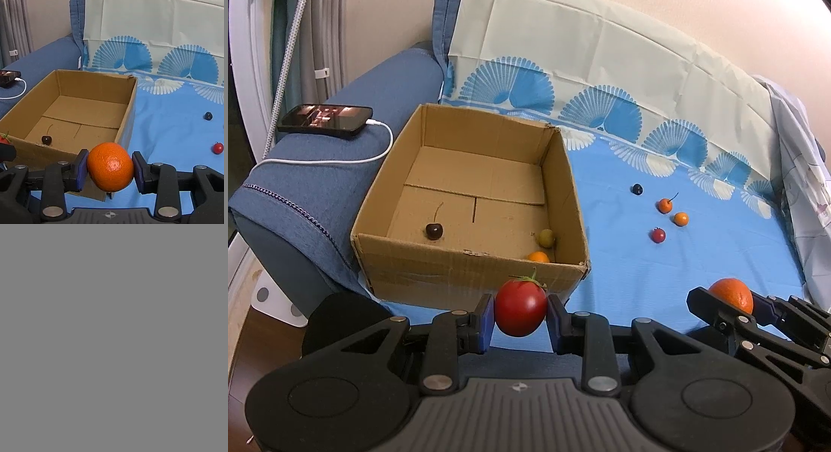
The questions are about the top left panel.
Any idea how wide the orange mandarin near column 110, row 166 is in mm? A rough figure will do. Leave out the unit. 28
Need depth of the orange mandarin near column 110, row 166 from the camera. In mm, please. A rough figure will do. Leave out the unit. 114
